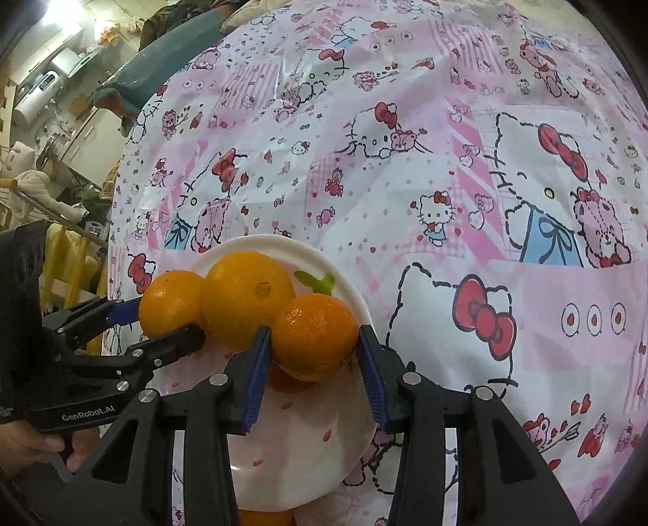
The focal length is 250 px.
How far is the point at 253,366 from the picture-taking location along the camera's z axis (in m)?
0.084

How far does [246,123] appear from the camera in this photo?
0.910ft

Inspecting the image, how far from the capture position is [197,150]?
0.290m

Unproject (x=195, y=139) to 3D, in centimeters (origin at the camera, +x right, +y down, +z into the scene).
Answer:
(-17.0, -18.8, 29.6)

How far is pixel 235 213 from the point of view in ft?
0.686

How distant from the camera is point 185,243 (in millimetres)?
227

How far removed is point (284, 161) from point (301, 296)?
13.3 centimetres

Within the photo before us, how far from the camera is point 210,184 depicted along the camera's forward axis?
0.797ft

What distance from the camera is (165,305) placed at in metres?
0.150

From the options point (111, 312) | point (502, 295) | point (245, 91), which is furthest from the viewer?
point (245, 91)

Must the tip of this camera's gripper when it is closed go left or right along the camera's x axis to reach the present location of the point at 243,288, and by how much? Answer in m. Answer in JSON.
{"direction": "left", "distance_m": 0.041}

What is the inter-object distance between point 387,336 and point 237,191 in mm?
180

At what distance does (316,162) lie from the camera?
0.179 meters

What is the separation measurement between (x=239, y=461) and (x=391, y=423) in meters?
0.142

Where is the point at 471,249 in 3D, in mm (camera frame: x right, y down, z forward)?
(90, -11, 123)

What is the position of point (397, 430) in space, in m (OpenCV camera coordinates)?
(0.025, 0.049, 0.061)

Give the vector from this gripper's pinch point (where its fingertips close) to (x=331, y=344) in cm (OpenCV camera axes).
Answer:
(0.6, -0.5, -2.9)

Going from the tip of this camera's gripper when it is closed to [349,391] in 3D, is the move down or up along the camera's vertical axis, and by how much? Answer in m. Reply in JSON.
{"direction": "down", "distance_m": 0.032}

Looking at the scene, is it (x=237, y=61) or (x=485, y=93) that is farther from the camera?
(x=237, y=61)

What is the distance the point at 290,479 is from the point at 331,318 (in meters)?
0.109

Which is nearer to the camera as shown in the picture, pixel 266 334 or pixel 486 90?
pixel 266 334

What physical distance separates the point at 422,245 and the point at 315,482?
5.94 inches

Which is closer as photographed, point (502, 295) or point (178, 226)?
point (502, 295)

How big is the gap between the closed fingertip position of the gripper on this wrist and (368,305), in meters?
0.037

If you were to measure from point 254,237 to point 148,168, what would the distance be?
30.1 cm

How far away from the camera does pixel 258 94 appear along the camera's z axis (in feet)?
0.941

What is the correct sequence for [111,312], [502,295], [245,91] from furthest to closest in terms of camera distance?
[245,91], [111,312], [502,295]
